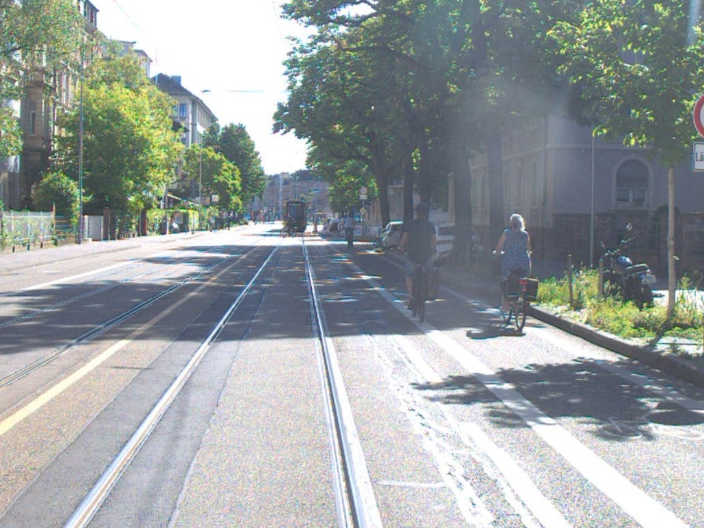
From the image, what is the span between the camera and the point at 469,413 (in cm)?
899

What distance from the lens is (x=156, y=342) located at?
45.1 ft

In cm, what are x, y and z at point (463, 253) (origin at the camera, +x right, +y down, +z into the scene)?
(347, -33, 3444)

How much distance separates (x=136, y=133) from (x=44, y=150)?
652cm

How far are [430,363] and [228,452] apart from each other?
5.01 metres

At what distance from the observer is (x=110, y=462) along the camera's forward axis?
7020mm

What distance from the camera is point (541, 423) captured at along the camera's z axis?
862cm

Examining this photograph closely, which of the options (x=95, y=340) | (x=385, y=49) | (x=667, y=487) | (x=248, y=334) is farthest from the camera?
(x=385, y=49)

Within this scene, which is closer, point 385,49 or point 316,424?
point 316,424

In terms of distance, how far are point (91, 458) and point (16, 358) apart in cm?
534

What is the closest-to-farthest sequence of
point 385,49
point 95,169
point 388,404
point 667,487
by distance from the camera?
point 667,487 → point 388,404 → point 385,49 → point 95,169

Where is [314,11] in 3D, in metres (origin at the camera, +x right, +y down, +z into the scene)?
(-1.14, -7.43, 33.92)

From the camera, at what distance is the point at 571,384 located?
36.3ft

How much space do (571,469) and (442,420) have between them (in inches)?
68.6

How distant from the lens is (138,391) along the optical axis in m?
9.82

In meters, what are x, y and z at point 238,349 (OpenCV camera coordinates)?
(-1.34, 0.96, 13.09)

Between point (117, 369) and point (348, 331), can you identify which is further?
point (348, 331)

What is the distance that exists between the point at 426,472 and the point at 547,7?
24.7m

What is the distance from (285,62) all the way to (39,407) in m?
43.7

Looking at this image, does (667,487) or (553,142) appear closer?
(667,487)

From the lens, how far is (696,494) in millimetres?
6564

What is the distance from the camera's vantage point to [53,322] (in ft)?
52.6

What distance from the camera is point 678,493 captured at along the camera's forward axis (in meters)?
6.60
